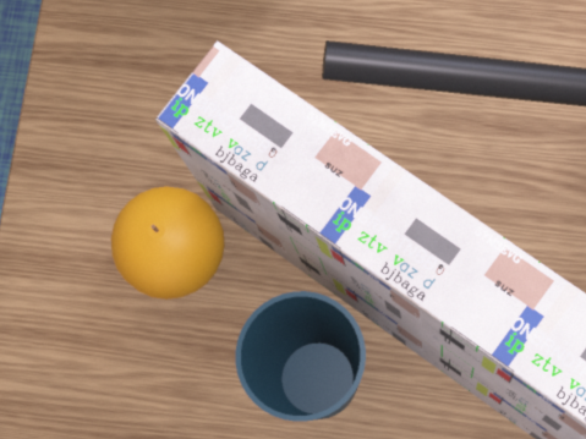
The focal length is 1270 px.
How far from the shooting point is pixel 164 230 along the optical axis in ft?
2.546

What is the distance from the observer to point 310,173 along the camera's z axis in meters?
0.649

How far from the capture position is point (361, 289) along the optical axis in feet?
2.334

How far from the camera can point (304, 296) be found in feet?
2.346

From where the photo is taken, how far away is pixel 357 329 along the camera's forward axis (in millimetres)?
707

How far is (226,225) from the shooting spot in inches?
33.10
